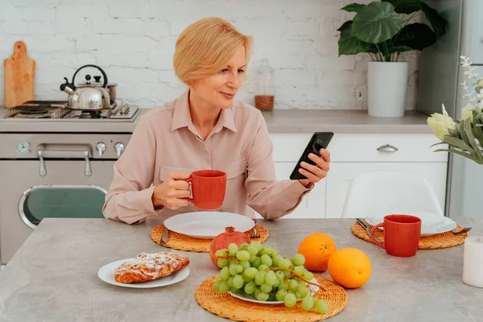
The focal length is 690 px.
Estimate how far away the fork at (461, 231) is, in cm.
191.5
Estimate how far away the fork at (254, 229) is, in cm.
186.0
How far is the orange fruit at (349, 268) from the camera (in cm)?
147.9
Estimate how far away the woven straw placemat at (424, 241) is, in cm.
186.4
